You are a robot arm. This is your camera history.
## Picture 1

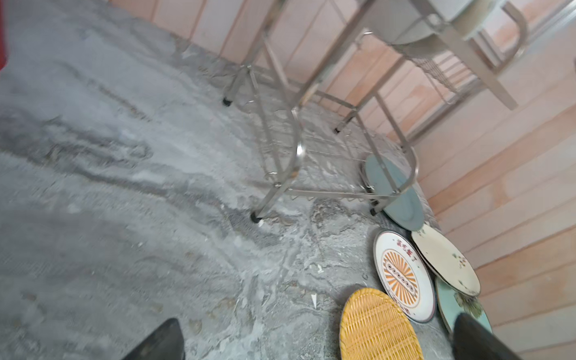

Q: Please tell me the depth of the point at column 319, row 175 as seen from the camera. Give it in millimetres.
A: 570
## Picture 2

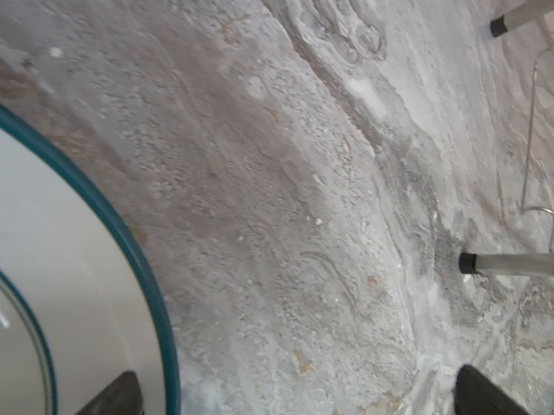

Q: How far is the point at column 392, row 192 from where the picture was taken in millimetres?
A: 202
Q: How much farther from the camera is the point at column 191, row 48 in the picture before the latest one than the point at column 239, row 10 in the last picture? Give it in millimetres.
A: 404
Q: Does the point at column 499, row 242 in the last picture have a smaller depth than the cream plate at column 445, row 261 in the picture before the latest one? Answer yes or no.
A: yes
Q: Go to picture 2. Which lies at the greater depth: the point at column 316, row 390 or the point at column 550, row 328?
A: point at column 550, row 328
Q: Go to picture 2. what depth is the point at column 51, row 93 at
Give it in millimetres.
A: 111
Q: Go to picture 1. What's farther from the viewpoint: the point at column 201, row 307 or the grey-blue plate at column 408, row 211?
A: grey-blue plate at column 408, row 211
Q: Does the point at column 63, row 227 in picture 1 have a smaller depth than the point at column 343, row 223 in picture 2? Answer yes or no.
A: no
